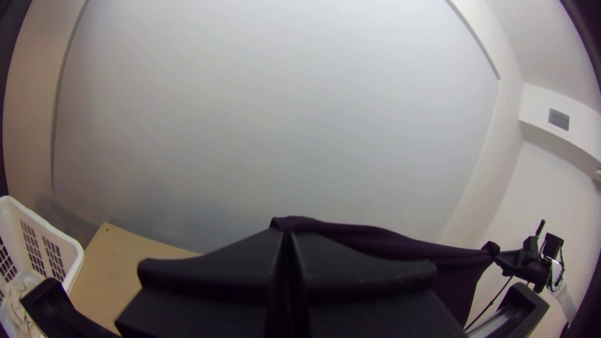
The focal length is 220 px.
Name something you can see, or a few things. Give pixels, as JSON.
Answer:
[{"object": "white basket", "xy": [68, 241]}]

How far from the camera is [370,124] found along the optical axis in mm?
648

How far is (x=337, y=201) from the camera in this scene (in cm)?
72.0

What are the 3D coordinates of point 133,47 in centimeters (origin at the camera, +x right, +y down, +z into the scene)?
(-43.0, -35.7, 41.8)

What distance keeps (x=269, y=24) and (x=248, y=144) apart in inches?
13.70

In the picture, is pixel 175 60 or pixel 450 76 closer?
pixel 175 60

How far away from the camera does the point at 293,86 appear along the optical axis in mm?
563

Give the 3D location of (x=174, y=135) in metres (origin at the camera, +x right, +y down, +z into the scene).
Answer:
(-0.305, -0.104, 0.537)

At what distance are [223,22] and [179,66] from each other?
0.544ft

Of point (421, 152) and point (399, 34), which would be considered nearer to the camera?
point (399, 34)

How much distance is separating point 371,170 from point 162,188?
68.4 cm

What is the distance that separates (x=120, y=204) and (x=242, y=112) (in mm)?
503

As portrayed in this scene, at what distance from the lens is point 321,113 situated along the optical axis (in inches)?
23.81

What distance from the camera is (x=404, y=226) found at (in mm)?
856

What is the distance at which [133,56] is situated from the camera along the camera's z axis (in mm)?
428

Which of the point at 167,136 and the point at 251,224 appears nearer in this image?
the point at 167,136

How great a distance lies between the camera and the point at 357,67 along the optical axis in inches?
22.65

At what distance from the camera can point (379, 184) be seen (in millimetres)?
738
